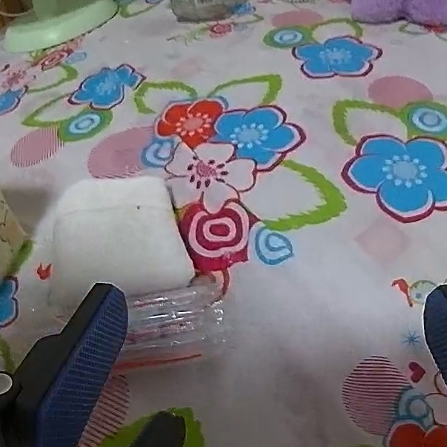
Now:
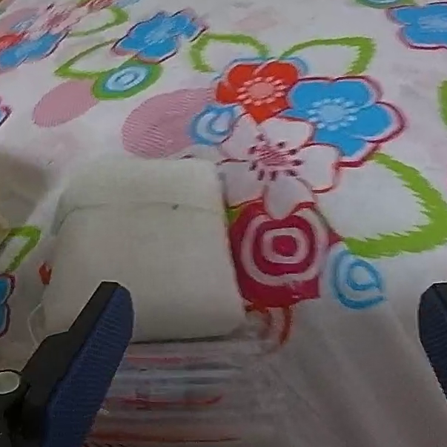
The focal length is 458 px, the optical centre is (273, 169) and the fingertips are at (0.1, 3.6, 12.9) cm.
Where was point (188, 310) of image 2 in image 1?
[155, 271]
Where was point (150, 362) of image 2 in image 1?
[133, 308]
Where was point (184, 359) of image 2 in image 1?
[157, 304]
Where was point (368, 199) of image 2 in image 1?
[278, 192]
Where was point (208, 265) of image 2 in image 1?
[166, 243]
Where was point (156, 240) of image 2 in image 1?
[128, 231]
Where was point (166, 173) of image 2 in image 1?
[129, 186]
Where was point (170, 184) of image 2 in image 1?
[133, 193]
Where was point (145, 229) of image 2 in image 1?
[119, 225]
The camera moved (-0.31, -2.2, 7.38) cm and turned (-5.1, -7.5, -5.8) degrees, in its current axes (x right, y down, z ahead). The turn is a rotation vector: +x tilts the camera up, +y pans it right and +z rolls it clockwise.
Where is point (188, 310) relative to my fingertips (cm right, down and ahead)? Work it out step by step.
Match in image 1: (155, 271)
Lens distortion: small
Without the rotation = (155, 271) rotated by (5.1, 7.5, 5.8) degrees = (211, 218)
Shift in y = 218 - 310 = -92 px
Pixels from centre = 218 - 169 = 49 px
Depth = (focal length · move down - pixels from centre · move ahead) / shift = (458 · (-2.2) - 49 · 7.38) / (-92) = (-1007.6 - 361.62) / (-92) = -1369.22 / (-92) = 14.9 cm
Right of the camera ≈ -2.9 cm
Down from the camera ≈ 4.8 cm
From the fingertips = (right, down, depth) - fingertips = (-2.9, 4.8, 14.9) - (0.1, 3.6, 12.9) = (-3.0, 1.2, 2.0) cm
Between the fingers? no
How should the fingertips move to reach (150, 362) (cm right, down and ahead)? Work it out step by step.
Match in image 1: (133, 308)
Lens distortion: large, but it has little effect on this depth
Without the rotation = (133, 308) rotated by (5.1, 7.5, 5.8) degrees = (188, 250)
Shift in y = 250 - 362 = -112 px
Pixels from centre = 250 - 169 = 81 px
Depth = (focal length · move down - pixels from centre · move ahead) / shift = (458 · (-2.2) - 81 · 7.38) / (-112) = (-1007.6 - 597.78) / (-112) = -1605.38 / (-112) = 14.3 cm
Right of the camera ≈ -4.3 cm
Down from the camera ≈ 6.6 cm
From the fingertips = (right, down, depth) - fingertips = (-4.3, 6.6, 14.3) - (0.1, 3.6, 12.9) = (-4.4, 3.0, 1.4) cm
Between the fingers? no
